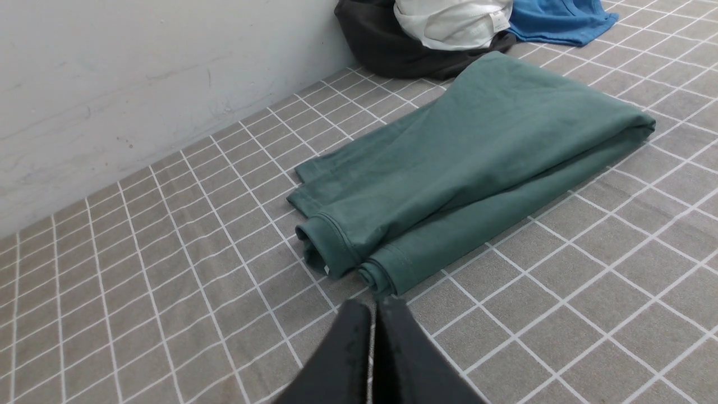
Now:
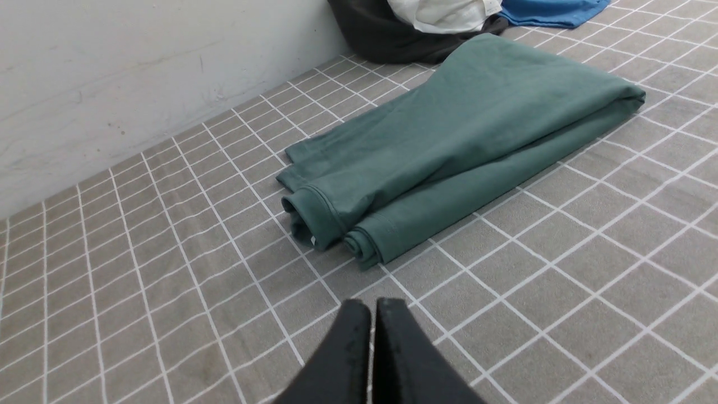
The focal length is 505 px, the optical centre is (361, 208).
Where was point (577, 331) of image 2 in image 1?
[590, 375]
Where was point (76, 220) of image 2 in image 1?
[86, 237]
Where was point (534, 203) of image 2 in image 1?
[545, 235]
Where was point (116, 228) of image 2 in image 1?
[127, 247]
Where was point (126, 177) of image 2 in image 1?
[135, 192]
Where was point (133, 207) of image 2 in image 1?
[144, 225]
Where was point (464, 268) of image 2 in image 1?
[478, 303]
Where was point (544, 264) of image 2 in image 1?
[556, 301]
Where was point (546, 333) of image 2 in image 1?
[560, 376]
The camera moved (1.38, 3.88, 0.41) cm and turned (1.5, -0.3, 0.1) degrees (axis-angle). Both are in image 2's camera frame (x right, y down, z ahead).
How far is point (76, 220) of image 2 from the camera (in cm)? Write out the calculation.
Same point in image 1: (86, 237)
Lens distortion: small
Corrected for the turn = (86, 237) rotated by (-1.5, 0.3, -0.1) degrees = (89, 251)
Shift in y = 251 - 220 = 31 px
Pixels from centre = 251 - 208 = 43 px
Depth = (focal length * move down - pixels from centre * move ahead) / shift = (505 * 3.88 - 43 * 0.41) / 31 = (1959.4 - 17.63) / 31 = 1941.77 / 31 = 62.6 cm
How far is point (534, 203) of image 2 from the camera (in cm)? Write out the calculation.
Same point in image 1: (545, 235)
Lens distortion: small
Corrected for the turn = (545, 235) rotated by (-1.5, 0.3, -0.1) degrees = (548, 248)
Shift in y = 248 - 203 = 45 px
Pixels from centre = 248 - 208 = 40 px
Depth = (focal length * move down - pixels from centre * move ahead) / shift = (505 * 3.88 - 40 * 0.41) / 45 = (1959.4 - 16.4) / 45 = 1943 / 45 = 43.2 cm
